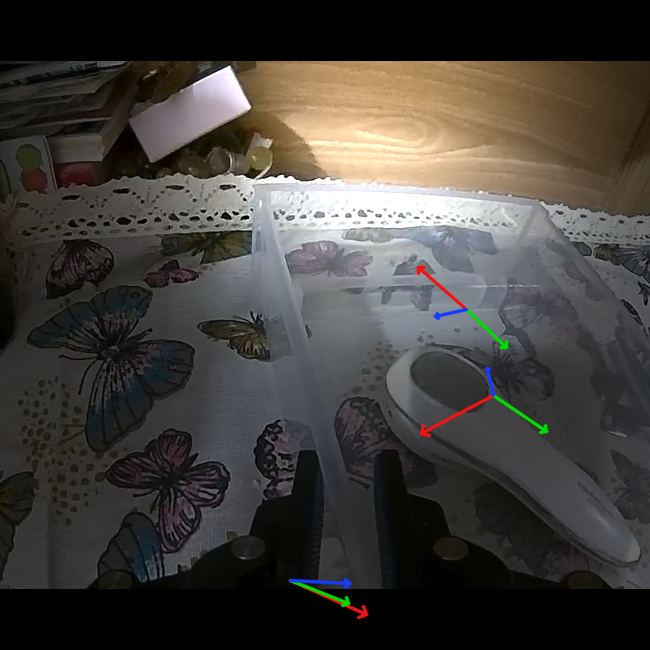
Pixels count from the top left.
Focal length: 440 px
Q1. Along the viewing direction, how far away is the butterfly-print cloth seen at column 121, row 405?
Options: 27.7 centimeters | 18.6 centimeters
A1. 18.6 centimeters

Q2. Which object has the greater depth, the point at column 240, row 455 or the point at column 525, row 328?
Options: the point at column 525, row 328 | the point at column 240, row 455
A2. the point at column 525, row 328

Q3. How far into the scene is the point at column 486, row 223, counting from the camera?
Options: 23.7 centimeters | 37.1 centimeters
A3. 23.7 centimeters

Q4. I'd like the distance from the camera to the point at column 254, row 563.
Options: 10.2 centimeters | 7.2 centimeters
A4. 7.2 centimeters

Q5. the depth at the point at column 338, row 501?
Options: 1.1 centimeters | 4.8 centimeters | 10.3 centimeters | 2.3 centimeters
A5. 10.3 centimeters

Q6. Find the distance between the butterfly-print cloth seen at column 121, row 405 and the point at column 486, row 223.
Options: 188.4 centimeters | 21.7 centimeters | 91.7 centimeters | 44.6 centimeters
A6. 21.7 centimeters

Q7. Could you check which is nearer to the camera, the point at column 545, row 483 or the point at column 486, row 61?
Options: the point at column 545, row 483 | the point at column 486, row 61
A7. the point at column 545, row 483

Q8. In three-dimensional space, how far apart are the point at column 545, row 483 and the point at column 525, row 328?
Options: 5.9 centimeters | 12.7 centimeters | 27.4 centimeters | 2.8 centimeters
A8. 12.7 centimeters

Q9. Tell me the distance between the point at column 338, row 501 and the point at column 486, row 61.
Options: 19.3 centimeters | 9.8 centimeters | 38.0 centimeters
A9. 38.0 centimeters

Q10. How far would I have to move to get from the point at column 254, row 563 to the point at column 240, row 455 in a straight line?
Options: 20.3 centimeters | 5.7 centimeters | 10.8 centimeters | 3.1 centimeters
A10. 10.8 centimeters

